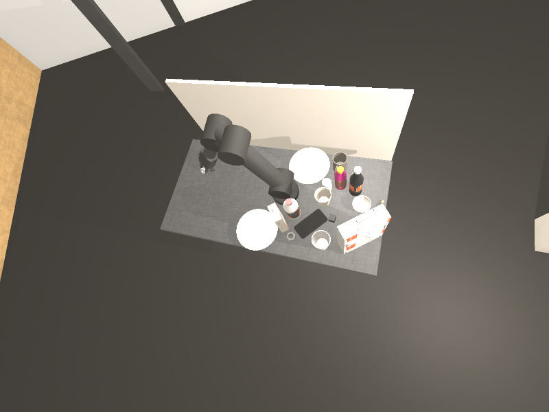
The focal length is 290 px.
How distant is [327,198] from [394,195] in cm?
111.5

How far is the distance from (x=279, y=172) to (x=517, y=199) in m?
1.912

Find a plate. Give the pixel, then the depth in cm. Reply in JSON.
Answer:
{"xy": [257, 229], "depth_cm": 145.7}

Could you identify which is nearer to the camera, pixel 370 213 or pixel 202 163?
pixel 370 213

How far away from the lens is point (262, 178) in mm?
1258

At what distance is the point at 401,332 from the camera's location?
6.513 feet

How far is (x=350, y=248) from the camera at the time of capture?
4.181ft

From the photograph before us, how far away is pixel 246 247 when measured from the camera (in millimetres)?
1417

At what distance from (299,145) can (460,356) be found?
5.569ft

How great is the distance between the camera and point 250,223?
1.475 meters

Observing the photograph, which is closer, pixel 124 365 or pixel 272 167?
pixel 272 167

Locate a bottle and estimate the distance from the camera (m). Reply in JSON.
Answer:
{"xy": [340, 178], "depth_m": 1.320}

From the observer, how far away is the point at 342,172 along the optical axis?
4.201 feet

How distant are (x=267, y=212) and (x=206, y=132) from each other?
0.504m

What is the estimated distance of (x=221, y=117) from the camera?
116.5 centimetres

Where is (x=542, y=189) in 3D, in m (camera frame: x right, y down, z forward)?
(1.929, -0.116, 2.089)

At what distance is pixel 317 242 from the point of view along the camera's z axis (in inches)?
53.91

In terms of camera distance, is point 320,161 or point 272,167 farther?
point 320,161

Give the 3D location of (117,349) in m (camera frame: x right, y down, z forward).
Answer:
(-1.290, 1.177, 2.376)
